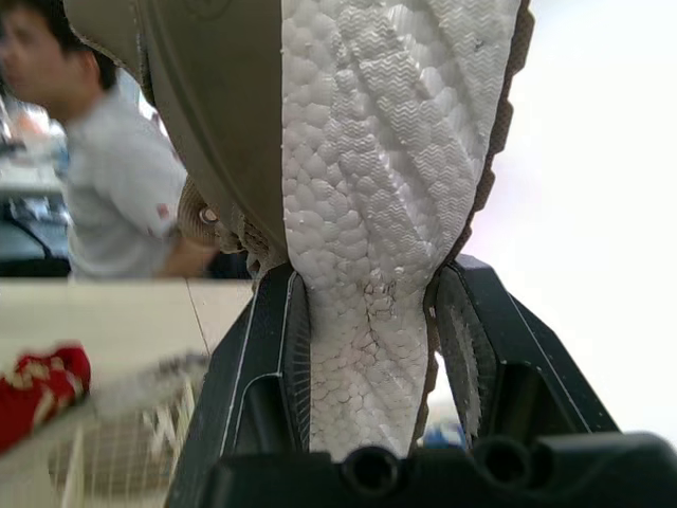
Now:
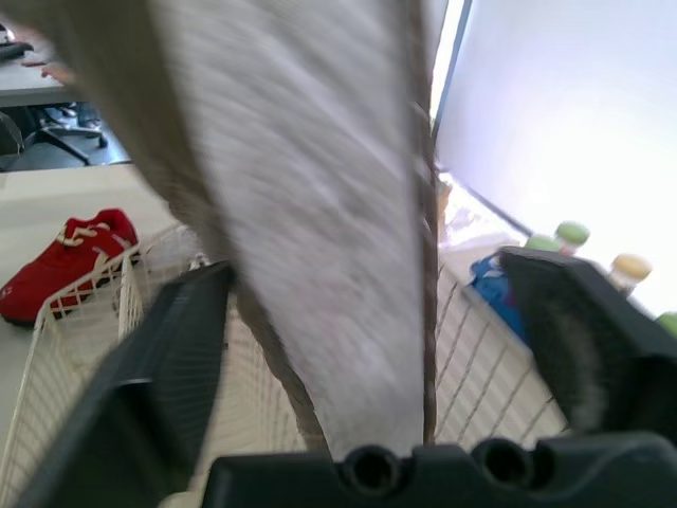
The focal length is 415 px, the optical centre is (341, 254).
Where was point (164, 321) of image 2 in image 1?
on the gripper
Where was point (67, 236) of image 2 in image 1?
[17, 376]
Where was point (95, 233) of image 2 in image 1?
[48, 373]
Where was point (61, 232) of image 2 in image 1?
[12, 369]
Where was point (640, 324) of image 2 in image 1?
on the gripper
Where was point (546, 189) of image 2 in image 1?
hidden
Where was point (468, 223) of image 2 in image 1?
hidden
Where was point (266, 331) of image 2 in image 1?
on the gripper
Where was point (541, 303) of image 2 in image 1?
on the gripper
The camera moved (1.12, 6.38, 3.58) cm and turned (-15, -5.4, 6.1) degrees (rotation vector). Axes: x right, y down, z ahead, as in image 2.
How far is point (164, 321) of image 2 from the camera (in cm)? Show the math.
In image 1: it moves with the camera, so can't triangulate
Estimated depth ~ 7.2 cm
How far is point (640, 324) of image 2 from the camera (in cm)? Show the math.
In image 1: it moves with the camera, so can't triangulate
Estimated depth ~ 6.5 cm
